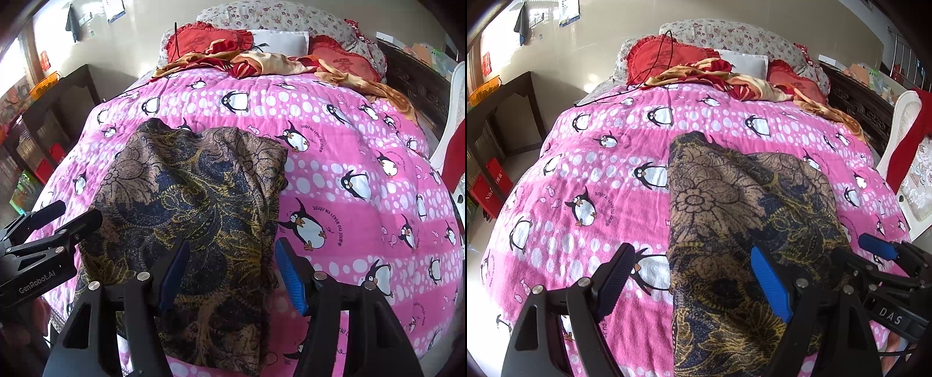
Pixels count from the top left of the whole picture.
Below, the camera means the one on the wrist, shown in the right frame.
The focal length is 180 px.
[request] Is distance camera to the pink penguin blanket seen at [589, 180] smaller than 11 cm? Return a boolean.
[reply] False
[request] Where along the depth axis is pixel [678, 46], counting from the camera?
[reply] That's 58.7 cm.
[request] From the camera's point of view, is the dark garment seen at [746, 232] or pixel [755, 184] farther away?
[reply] Pixel [755, 184] is deeper.
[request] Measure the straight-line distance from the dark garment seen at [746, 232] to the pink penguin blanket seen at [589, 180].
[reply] Looks like 21.5 cm.
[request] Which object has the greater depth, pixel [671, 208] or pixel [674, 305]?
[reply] Pixel [671, 208], I'd say.
